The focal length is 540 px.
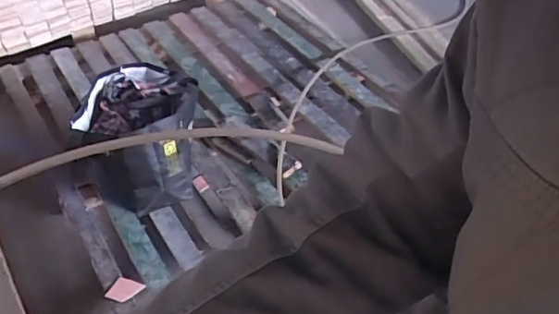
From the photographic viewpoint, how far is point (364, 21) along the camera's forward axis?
1.98 metres

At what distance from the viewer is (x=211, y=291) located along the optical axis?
0.35 m

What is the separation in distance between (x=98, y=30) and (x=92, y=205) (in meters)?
0.66

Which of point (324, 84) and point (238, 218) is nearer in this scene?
point (238, 218)

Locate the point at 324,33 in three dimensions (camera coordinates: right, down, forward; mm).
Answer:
(148, -406, 1777)

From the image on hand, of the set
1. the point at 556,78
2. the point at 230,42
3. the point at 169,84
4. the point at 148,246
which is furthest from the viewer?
the point at 230,42

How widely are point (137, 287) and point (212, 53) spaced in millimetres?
853

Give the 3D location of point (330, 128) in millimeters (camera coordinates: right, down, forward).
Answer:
(136, -75, 1427)

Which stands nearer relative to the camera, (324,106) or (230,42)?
(324,106)

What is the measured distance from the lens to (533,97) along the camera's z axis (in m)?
0.23

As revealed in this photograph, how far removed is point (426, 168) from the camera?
0.33m

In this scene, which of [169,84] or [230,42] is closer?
[169,84]

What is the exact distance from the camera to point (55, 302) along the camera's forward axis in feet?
4.13

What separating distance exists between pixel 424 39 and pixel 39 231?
137.2 cm

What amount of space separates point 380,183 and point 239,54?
1.38 meters

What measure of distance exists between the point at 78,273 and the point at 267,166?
20.20 inches

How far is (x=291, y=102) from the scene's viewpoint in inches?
60.43

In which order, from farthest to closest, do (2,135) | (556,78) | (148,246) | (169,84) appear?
(2,135)
(169,84)
(148,246)
(556,78)

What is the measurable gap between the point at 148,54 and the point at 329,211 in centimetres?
146.9

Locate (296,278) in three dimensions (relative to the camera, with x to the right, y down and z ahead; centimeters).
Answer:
(1.1, 8.1, 35.8)

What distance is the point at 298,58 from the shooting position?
1661 mm

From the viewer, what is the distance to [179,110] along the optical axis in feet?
3.93

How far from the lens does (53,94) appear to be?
1.54 meters
